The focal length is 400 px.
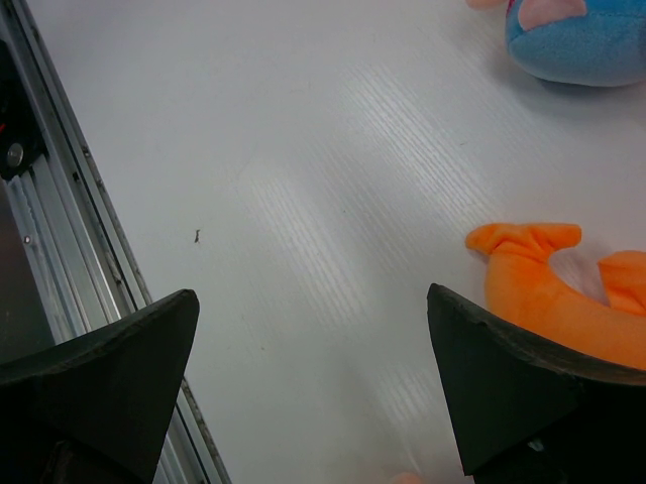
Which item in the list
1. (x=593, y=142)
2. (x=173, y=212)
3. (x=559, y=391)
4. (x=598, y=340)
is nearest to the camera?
(x=559, y=391)

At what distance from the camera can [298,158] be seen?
31.6cm

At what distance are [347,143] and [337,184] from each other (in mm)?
32

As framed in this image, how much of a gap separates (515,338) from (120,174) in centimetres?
40.5

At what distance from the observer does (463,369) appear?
0.109m

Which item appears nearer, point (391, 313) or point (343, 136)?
point (391, 313)

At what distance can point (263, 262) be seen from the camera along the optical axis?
31.7cm

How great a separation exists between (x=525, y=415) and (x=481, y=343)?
0.87 inches

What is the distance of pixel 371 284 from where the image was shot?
0.919ft

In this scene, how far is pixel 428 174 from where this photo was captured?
27.4 centimetres

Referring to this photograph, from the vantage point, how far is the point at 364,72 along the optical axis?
0.303 metres

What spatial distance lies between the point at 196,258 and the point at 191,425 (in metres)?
0.138

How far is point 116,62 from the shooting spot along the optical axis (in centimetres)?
42.1

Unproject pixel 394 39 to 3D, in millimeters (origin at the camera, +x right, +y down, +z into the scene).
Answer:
(52, -154, 297)

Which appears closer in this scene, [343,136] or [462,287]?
[462,287]

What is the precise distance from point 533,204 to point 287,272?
6.94 inches

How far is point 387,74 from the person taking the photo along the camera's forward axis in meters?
0.296

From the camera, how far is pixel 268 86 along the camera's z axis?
337 millimetres

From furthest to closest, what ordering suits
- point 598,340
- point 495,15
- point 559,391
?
point 495,15, point 598,340, point 559,391

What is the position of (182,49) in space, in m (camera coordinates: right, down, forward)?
(-0.139, -0.189, 0.383)

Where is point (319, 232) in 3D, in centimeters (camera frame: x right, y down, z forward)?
(-0.4, -0.9, 30.1)

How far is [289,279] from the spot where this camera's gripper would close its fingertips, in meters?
0.159

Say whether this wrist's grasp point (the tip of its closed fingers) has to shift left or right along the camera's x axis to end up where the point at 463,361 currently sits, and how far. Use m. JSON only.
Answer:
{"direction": "right", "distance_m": 0.043}

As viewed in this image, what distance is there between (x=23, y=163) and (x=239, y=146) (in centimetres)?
29.9

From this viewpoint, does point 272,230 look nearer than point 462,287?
No

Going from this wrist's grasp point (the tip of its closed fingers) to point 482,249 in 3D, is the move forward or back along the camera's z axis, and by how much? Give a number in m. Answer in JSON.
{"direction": "forward", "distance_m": 0.089}

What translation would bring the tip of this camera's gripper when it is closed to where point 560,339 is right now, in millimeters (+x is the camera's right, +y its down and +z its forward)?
(117, 26, 39)
